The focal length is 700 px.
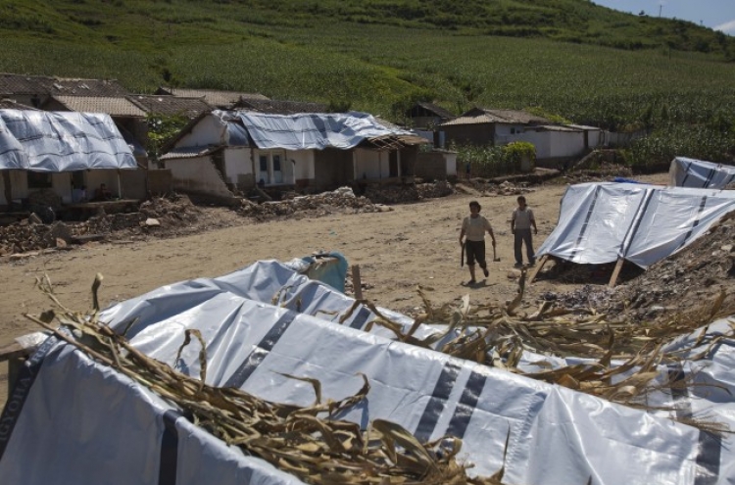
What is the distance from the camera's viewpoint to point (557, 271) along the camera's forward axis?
445 inches

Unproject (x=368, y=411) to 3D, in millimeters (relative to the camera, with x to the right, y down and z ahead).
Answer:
(7, 755, 3146)

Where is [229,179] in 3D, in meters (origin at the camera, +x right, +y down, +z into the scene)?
(-4.44, -2.02, 22.67)

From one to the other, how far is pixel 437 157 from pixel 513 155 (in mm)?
4795

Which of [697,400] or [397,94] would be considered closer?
[697,400]

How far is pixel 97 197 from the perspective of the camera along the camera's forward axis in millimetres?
19984

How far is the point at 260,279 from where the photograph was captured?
5.12 meters

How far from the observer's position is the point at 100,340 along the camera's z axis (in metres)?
3.63

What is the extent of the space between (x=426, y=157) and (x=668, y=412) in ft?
83.1

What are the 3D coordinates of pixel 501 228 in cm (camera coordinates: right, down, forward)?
(323, -33, 1695)

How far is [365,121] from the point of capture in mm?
26516

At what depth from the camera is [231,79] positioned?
5456 cm

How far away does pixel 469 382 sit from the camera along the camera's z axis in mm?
3072

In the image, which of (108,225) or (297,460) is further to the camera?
(108,225)

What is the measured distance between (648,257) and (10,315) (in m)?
9.42

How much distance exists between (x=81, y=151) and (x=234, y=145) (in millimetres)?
4943

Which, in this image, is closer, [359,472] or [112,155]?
[359,472]

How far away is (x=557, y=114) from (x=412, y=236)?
115 ft

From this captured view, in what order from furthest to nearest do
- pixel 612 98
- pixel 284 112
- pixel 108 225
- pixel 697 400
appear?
1. pixel 612 98
2. pixel 284 112
3. pixel 108 225
4. pixel 697 400

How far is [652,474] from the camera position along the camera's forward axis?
8.45 feet

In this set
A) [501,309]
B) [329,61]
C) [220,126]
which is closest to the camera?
[501,309]

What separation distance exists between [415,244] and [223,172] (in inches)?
375

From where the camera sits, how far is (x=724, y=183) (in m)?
18.5
